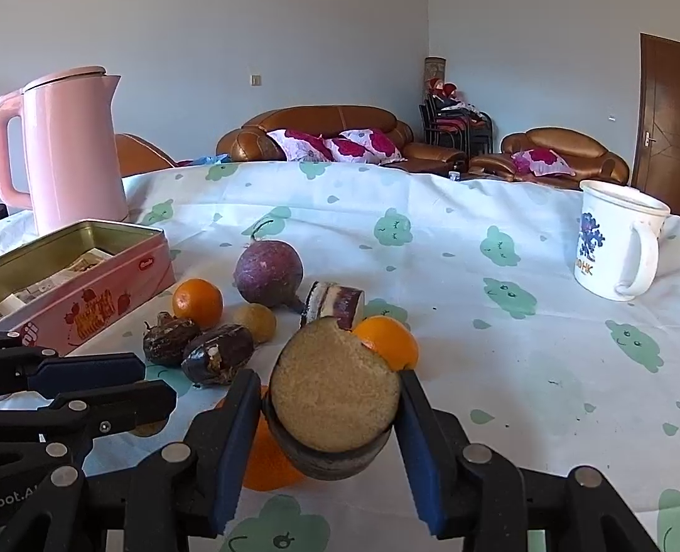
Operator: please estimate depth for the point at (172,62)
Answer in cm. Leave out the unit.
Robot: 223.6
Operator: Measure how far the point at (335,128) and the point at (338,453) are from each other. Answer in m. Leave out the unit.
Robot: 3.251
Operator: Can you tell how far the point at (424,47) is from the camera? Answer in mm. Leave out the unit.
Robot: 4095
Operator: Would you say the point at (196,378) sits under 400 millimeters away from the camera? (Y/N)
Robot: Y
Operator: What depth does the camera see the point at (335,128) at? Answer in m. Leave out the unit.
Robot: 3.078
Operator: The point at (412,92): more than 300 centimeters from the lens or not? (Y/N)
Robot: Y
